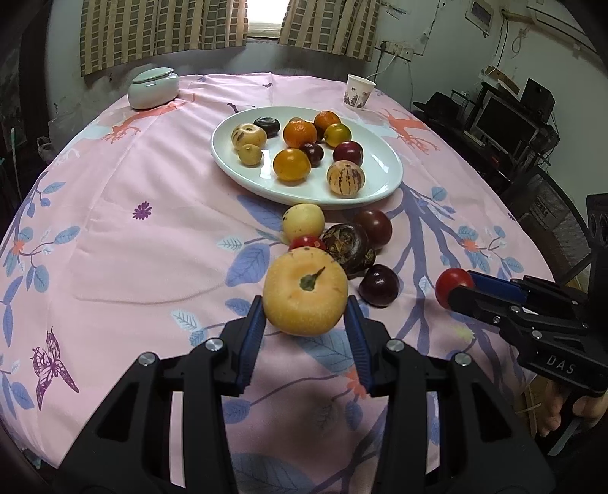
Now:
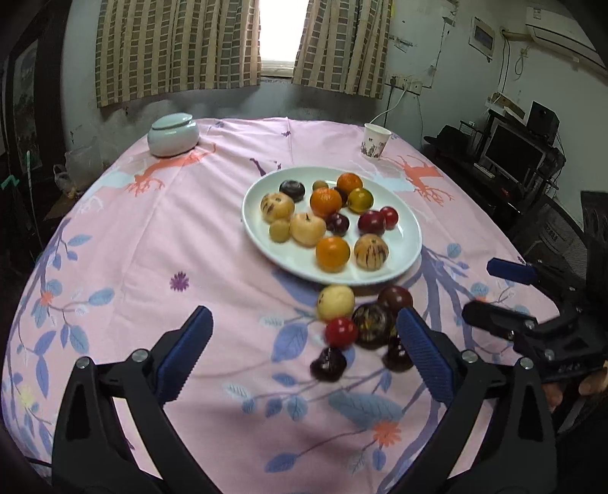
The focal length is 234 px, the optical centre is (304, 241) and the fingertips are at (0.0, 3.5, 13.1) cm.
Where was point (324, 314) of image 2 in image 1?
[288, 231]
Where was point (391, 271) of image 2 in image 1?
[368, 198]
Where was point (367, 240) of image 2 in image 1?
[341, 164]
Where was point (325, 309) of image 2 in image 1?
[289, 225]
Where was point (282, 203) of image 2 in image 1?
[253, 133]
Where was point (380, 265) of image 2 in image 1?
[356, 192]
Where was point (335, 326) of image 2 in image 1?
[300, 244]
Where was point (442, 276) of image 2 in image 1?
[426, 214]
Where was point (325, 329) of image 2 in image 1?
[289, 249]
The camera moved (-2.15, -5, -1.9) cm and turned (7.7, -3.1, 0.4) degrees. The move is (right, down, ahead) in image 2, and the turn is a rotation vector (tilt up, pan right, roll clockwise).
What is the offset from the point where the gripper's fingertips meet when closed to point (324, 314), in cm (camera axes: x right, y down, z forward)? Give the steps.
Same point in image 1: (288, 231)
Lens distortion: small
Corrected for the turn = (288, 231) rotated by (-7.7, 3.1, -0.4) degrees = (301, 263)
Shift in y = 263 - 314 = -51 px
Pixels from centre = 263 - 241 = 22 px
Depth = (focal length × move down - pixels from centre × move ahead) / shift = (234 × (-5) - 22 × (-1.9)) / (-51) = (-1170 - (-41.8)) / (-51) = -1128.2 / (-51) = 22.1 cm
Right of the camera ≈ 2.0 cm
Down from the camera ≈ 7.2 cm
Offset = (right, down, depth) - fingertips = (2.0, 7.2, 22.1) - (0.0, 3.5, 13.1) = (2.0, 3.7, 9.0) cm
Between the fingers? no
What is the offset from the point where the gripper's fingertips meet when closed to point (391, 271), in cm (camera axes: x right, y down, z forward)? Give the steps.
Same point in image 1: (368, 198)
Lens distortion: too large to triangulate
Estimated depth ≈ 26.7 cm
Right of the camera ≈ 10.6 cm
Down from the camera ≈ 3.7 cm
Offset = (right, down, depth) - fingertips = (10.6, 3.7, 26.7) - (0.0, 3.5, 13.1) = (10.6, 0.2, 13.6) cm
Between the fingers? no
